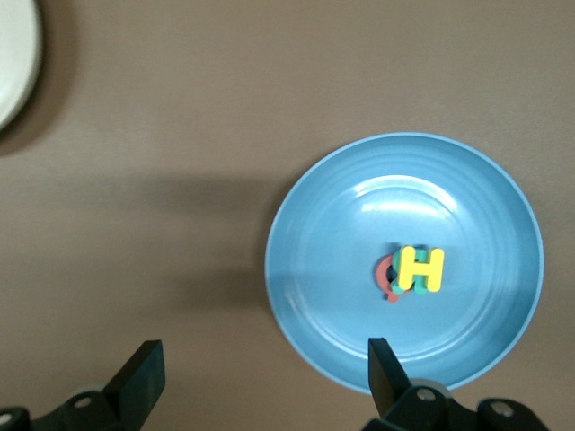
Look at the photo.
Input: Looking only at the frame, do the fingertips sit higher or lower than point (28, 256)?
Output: lower
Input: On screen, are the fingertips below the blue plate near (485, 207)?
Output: yes
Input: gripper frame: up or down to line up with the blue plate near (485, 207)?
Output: up
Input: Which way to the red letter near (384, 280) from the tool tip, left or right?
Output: right
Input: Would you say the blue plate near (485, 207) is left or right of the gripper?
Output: right
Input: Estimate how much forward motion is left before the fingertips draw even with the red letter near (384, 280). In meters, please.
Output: 0.102 m
